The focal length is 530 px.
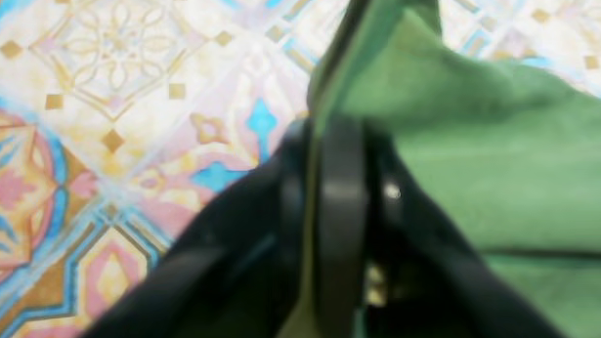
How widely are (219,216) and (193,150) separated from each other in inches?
5.49

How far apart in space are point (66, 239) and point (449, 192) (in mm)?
150

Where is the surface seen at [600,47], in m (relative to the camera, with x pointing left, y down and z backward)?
(-0.145, -0.059, -0.247)

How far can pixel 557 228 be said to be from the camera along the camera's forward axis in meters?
0.187

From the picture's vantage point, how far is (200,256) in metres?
0.083

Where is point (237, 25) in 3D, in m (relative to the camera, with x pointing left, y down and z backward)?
(0.028, -0.066, -0.249)

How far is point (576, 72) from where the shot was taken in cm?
24.3

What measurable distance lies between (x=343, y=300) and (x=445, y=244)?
2.7 cm

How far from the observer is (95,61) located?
24.2 centimetres

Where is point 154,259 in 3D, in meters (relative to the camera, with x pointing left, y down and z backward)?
(0.057, 0.036, -0.213)

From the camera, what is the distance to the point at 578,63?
9.62 inches

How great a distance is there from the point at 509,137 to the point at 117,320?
0.173 meters

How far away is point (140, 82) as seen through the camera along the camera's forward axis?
239 millimetres

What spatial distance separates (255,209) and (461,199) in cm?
11.9

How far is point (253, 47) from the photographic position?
0.245m

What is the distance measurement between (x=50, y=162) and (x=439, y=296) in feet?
0.640

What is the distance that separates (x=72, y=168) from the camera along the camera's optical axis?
22.5 cm

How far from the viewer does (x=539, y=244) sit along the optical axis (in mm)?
187
